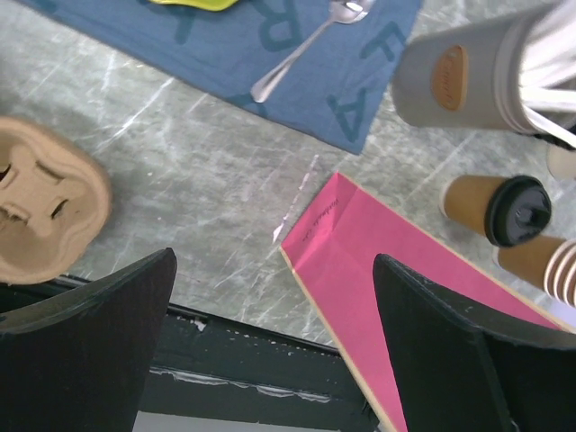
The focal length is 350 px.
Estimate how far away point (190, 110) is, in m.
0.33
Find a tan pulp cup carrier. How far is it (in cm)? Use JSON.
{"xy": [55, 189], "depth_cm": 28.2}
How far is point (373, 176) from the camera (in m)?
0.43
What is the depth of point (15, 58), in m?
0.27
